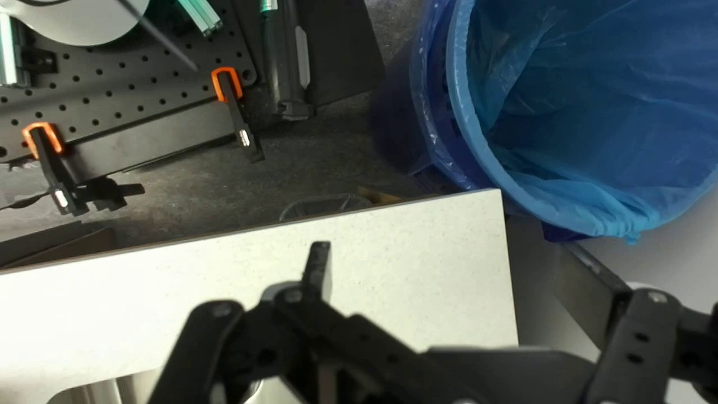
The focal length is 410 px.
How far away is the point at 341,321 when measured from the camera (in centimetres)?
9.7

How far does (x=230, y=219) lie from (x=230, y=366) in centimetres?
140.2

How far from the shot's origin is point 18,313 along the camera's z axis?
485mm

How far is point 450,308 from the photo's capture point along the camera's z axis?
1.923 feet

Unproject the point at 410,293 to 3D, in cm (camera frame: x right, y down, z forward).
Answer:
(6.9, 12.6, 57.3)

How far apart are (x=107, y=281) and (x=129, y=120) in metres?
0.196

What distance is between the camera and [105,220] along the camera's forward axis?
1365 mm

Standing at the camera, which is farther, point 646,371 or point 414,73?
point 414,73

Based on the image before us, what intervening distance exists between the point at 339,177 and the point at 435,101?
0.777m

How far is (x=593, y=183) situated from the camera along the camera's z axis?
749 mm

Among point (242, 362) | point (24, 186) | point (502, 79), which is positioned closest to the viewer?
point (242, 362)

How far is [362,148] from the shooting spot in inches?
58.41

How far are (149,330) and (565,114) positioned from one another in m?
1.060

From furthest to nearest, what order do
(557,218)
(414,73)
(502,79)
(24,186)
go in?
(502,79) → (414,73) → (557,218) → (24,186)

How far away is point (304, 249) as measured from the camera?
1.774 ft

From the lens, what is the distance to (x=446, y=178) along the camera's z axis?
81.7 centimetres

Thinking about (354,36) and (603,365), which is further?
(354,36)

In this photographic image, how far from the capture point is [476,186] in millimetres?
739

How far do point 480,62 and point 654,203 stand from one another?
23.33 inches

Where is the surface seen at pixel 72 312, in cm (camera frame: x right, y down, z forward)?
(-34.7, 13.2, 49.6)

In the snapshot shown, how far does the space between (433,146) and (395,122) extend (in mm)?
381

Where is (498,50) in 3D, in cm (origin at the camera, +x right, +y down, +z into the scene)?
(36.7, -40.6, 109.9)
